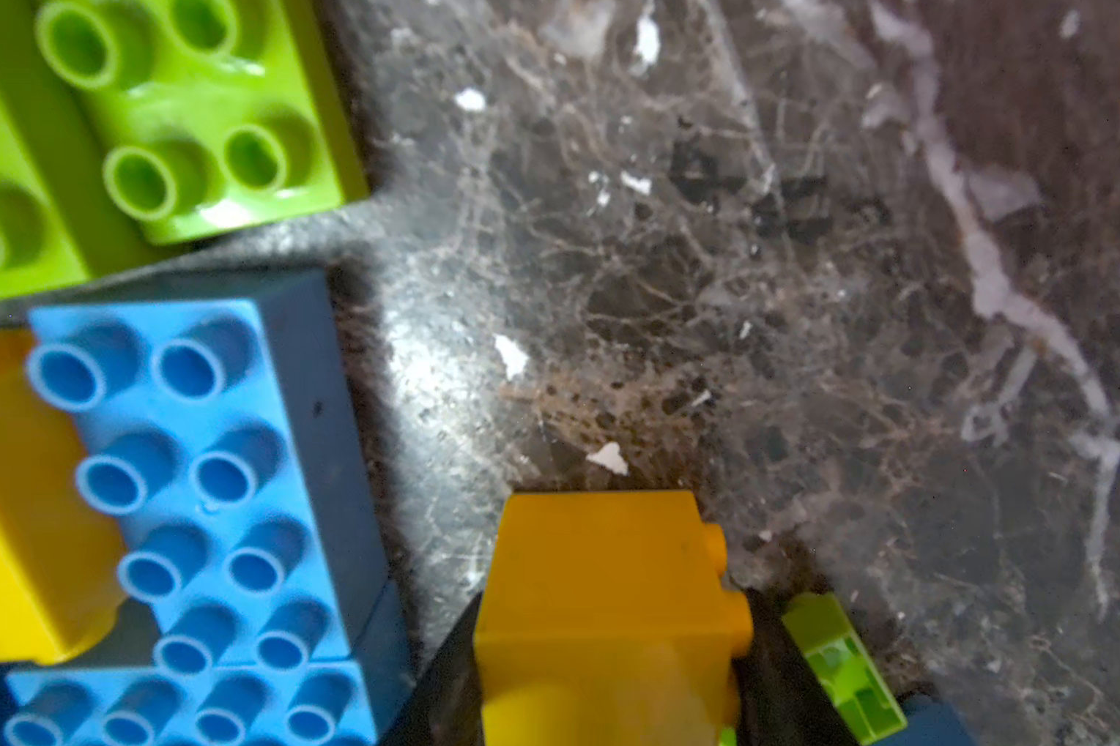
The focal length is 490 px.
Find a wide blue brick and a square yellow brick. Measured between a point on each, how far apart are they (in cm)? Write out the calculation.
Wide blue brick: at (218, 459), depth ~ 7.4 cm
Square yellow brick: at (610, 594), depth ~ 7.9 cm
Gap across the image ~ 6.3 cm
Depth gap = 7.9 - 7.4 = 0.5 cm
Distance = sqrt(gap across the image**2 + depth gap**2) = sqrt(6.3**2 + 0.5**2) = 6.3 cm
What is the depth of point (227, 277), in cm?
8.0
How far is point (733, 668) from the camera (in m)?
0.080
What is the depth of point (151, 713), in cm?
8.8
